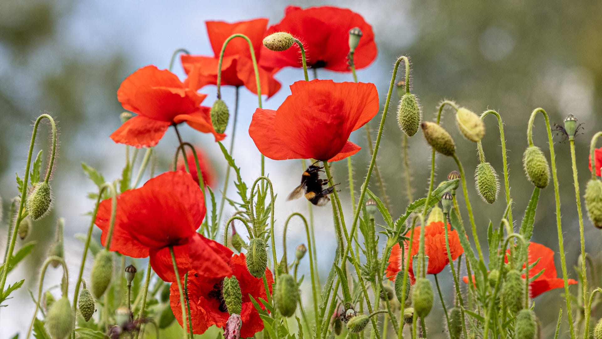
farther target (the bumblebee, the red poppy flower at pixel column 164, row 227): The bumblebee.
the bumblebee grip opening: 20 mm.
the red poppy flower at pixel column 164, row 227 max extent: 63 mm.
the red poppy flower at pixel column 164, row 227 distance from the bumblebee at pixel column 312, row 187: 126 mm.
